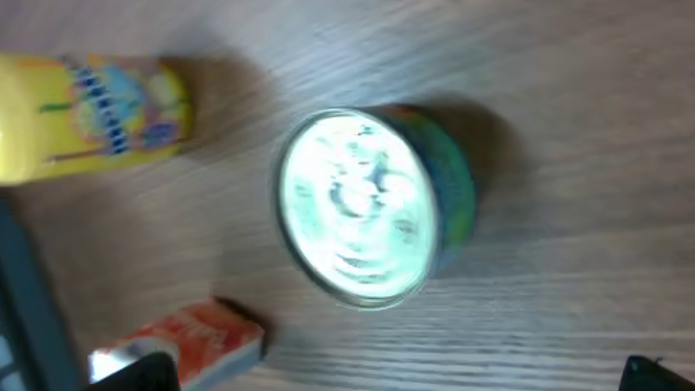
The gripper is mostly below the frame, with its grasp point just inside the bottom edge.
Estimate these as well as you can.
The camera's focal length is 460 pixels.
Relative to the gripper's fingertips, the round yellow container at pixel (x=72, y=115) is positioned 15 centimetres to the left, 2 centimetres up and 13 centimetres forward.
